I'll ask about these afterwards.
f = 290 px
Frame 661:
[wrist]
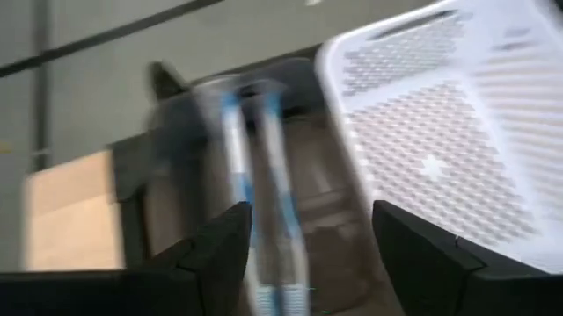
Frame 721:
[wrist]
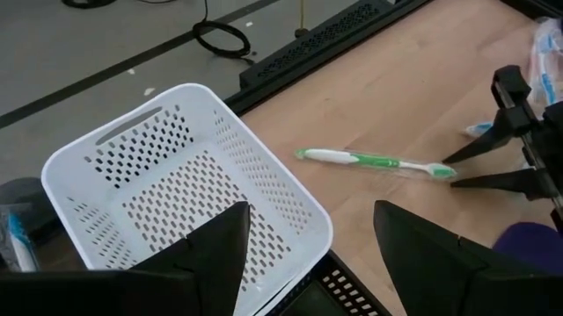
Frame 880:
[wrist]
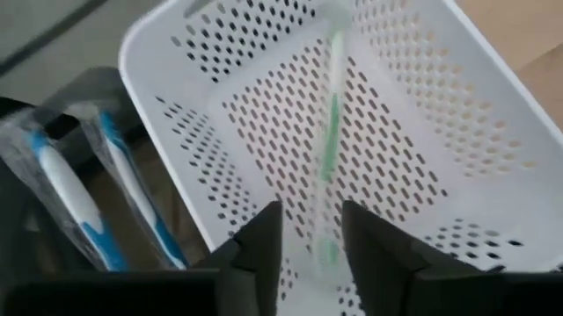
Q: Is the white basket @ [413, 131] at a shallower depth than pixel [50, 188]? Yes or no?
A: No.
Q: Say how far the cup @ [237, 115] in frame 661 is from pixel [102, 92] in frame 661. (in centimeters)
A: About 147.1 cm.
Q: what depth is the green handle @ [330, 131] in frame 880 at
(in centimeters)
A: About 20.7 cm.
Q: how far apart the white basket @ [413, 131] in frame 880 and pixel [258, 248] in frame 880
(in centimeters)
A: About 16.5 cm.
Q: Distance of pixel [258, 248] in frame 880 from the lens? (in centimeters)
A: About 6.9 cm.
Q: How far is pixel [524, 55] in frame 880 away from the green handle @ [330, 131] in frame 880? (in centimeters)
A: About 14.1 cm.
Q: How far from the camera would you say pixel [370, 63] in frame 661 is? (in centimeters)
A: About 23.2 cm.
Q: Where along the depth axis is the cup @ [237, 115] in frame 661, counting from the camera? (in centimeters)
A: About 21.0 cm.
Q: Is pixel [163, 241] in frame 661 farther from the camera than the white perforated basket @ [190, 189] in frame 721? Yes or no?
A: No.
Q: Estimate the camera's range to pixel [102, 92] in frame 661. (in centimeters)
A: About 137.4 cm.
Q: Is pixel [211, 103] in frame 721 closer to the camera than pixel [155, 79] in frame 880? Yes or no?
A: No.
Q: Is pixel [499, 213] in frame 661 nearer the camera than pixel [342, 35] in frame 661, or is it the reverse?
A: Pixel [342, 35] in frame 661.
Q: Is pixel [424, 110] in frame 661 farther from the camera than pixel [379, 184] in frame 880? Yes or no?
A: Yes.
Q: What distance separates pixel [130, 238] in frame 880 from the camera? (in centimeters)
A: About 22.5 cm.
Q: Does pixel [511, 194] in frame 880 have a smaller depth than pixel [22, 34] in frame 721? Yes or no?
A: Yes.
